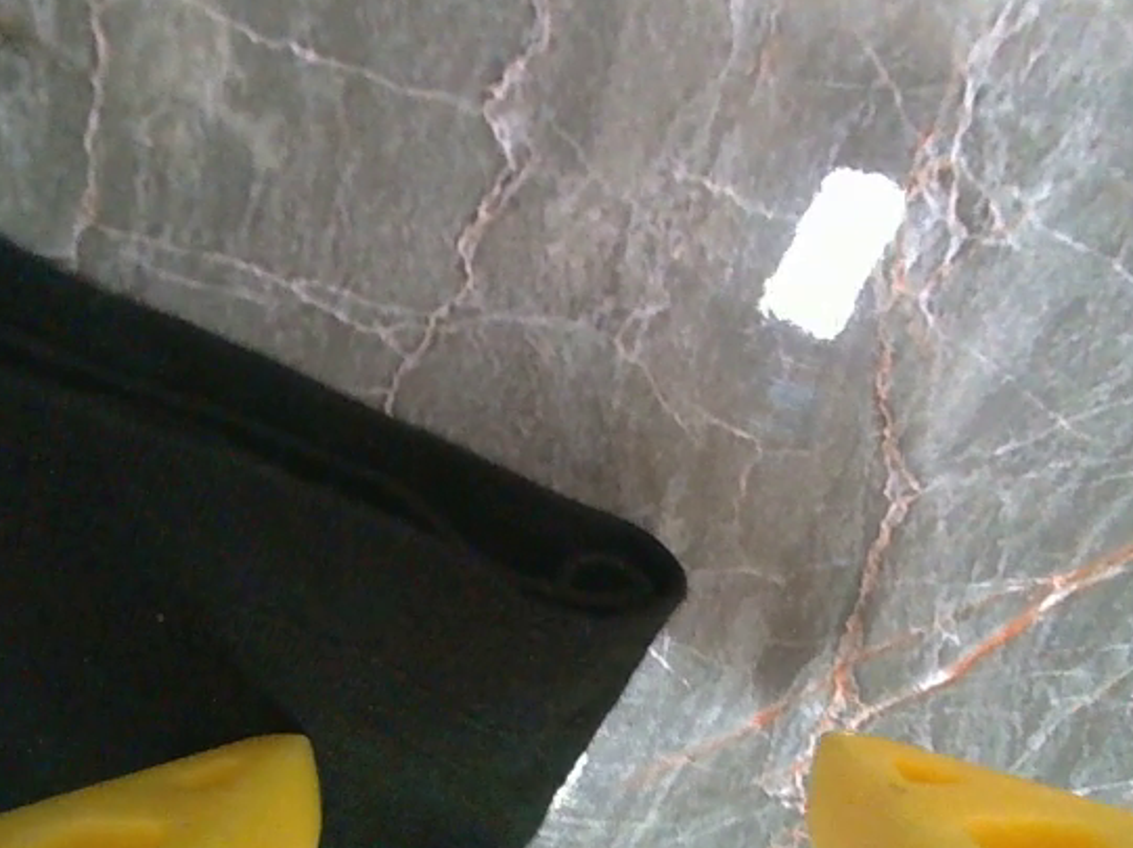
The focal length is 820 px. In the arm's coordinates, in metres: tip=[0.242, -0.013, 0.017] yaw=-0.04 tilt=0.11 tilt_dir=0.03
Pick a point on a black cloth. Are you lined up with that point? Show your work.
Black cloth: at (164, 551)
Going straight down, the gripper lands at: (564, 769)
Offset right in the picture ≈ -0.037 m
Offset up in the picture ≈ 0.032 m
Picture right, in the arm's axes = (cos(yaw), sin(yaw)) = (cos(-0.04), sin(-0.04)) = (0.999, -0.040)
Picture up, in the arm's axes = (-sin(yaw), cos(yaw)) = (0.040, 0.999)
Move = offset right · picture right + offset up · picture up = -0.037 · (0.999, -0.040) + 0.032 · (0.040, 0.999) = (-0.036, 0.033) m
New position = tip + move = (0.242, -0.013) + (-0.036, 0.033) = (0.206, 0.020) m
Length of the move = √((-0.036)² + 0.033²) = 0.049 m
Lined up (within 0.02 m)? 0.049 ≥ 0.02, so no
